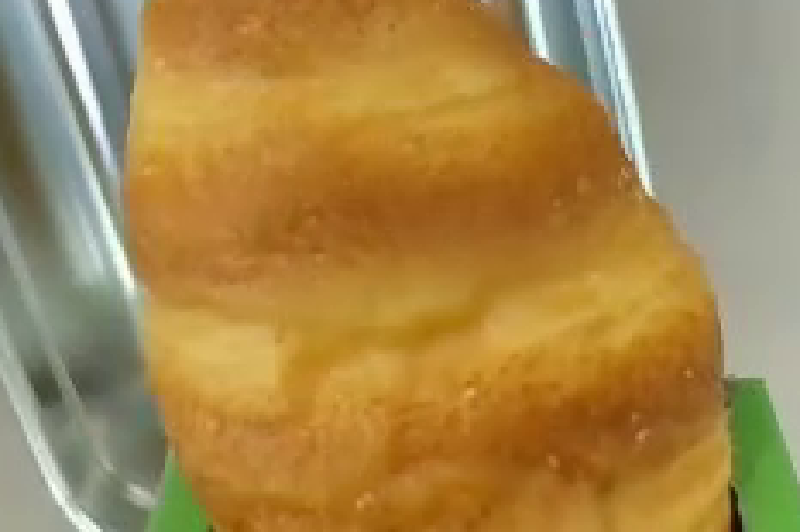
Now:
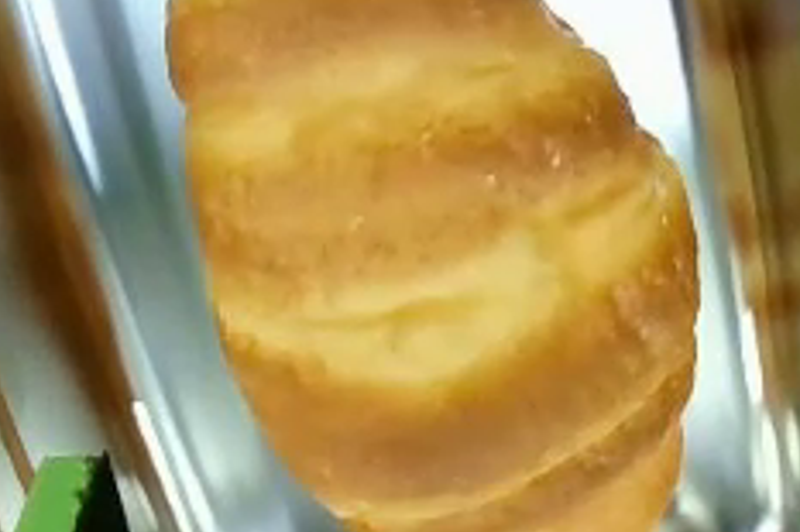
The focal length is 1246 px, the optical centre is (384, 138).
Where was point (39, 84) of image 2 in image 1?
out of view
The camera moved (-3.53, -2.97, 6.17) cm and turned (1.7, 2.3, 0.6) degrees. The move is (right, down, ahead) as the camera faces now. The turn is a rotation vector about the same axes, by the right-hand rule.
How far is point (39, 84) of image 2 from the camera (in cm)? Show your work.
Match in image 1: out of view, so can't triangulate
Depth ≈ 18.8 cm
